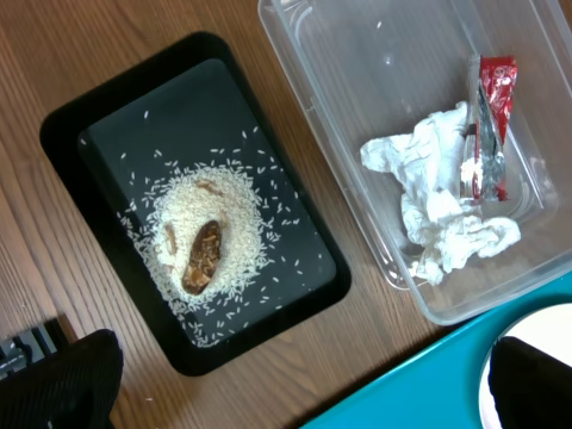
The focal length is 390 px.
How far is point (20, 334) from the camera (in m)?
0.375
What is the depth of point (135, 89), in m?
0.359
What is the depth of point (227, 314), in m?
0.387
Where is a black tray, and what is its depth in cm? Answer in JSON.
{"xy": [178, 107], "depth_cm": 36.9}
